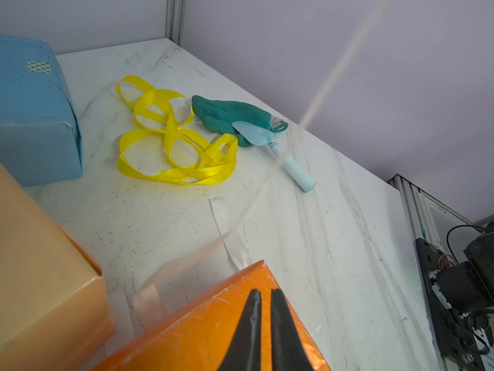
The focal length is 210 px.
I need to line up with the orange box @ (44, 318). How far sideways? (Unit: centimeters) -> Estimate: 8.5 cm to the left.
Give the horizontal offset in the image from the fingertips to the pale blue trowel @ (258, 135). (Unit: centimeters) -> I'd say 2.0 cm to the left.
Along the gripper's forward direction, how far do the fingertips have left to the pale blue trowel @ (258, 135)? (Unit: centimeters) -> Around 32.2 cm to go.
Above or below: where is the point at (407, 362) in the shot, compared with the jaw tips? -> In the shot, the point at (407, 362) is below the jaw tips.
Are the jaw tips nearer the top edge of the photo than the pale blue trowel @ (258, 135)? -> No.
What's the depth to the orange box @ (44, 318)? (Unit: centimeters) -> It's about 7.8 cm away.
